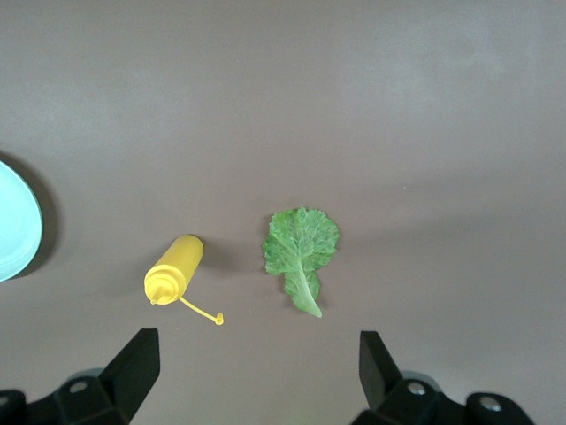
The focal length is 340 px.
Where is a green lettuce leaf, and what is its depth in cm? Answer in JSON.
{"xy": [299, 245], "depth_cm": 52.0}
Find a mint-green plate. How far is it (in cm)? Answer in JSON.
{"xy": [20, 212], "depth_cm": 48.7}
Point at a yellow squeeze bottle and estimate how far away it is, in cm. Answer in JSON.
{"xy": [168, 279], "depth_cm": 38.2}
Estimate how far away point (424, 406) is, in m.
0.096
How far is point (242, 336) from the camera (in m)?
0.568
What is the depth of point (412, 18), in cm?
47.7
